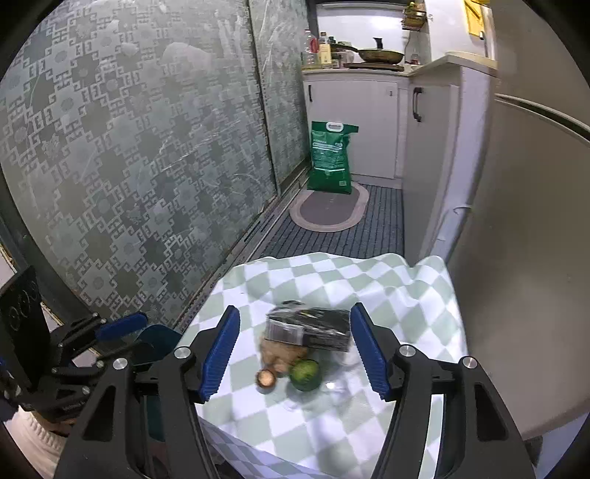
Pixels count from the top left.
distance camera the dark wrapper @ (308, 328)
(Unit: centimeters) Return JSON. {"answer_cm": 17.5}
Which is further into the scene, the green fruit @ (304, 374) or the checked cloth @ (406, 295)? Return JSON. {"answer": "checked cloth"}
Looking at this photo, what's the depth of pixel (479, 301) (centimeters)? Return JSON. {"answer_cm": 26.5}
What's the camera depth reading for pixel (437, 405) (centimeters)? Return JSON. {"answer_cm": 12.9}
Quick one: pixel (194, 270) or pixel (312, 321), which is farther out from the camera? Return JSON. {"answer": "pixel (194, 270)"}
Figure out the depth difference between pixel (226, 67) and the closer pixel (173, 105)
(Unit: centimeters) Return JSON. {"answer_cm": 11.0}
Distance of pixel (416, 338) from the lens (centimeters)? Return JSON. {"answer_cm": 19.1}
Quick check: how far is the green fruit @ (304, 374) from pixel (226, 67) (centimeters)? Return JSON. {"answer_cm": 82.0}
